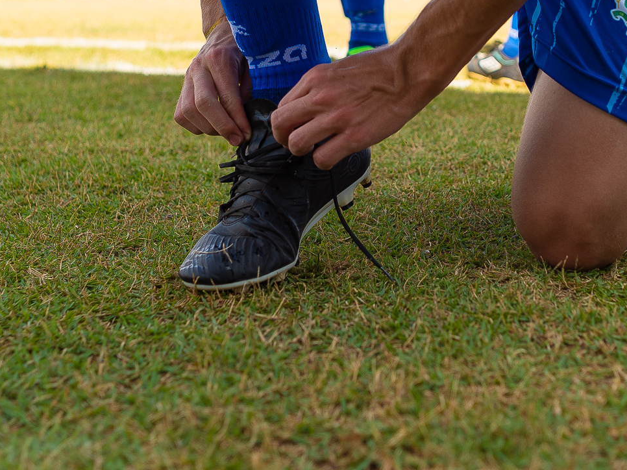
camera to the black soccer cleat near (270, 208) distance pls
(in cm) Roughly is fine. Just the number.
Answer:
94
